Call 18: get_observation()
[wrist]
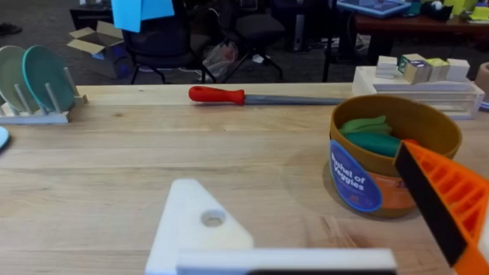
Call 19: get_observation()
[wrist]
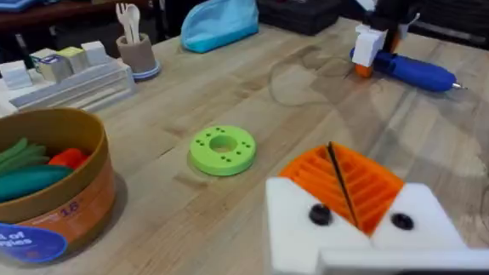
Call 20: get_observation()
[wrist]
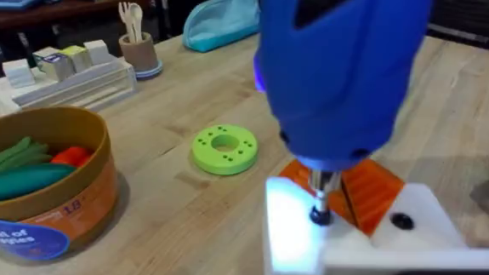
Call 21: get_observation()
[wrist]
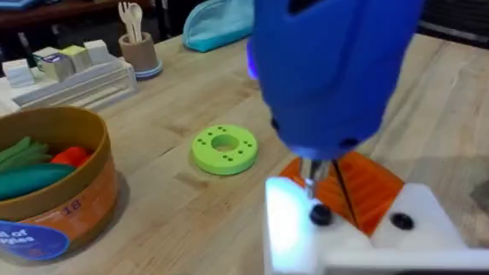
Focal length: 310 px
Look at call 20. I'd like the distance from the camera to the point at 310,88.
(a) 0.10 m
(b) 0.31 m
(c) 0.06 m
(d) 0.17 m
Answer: a
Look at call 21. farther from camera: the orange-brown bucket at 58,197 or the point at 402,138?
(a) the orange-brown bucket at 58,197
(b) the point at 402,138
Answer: b
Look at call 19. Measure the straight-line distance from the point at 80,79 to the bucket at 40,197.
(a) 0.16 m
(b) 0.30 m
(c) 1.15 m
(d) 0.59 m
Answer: b
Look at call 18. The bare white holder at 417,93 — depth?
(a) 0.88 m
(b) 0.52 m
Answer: b
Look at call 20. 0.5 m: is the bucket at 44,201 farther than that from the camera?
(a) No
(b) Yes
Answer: a
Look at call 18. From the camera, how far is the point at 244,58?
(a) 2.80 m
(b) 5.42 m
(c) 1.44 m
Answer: a
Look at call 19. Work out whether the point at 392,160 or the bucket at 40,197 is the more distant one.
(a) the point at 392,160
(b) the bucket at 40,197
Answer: a
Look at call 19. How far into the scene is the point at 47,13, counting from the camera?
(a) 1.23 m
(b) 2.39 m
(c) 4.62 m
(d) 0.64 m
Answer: a
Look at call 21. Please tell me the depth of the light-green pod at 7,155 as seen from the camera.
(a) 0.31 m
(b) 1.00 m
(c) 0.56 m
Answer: a
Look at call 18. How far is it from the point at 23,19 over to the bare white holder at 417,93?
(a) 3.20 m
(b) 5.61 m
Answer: b
